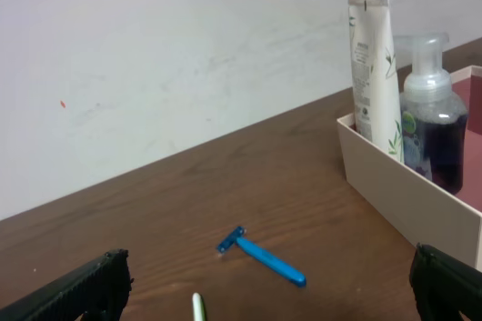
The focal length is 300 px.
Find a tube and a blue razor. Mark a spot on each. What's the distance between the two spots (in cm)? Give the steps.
Tube: pixel (376, 88), depth: about 29.0 cm
Blue razor: pixel (285, 270), depth: about 28.5 cm
Gap across the image: about 19.9 cm
Depth gap = 29.0 - 28.5 = 0.5 cm
Total distance = sqrt(gap across the image^2 + depth gap^2) = sqrt(19.9^2 + 0.5^2) = 19.9 cm
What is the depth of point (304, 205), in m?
0.374
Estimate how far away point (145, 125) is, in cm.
57.7
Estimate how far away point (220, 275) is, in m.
0.316
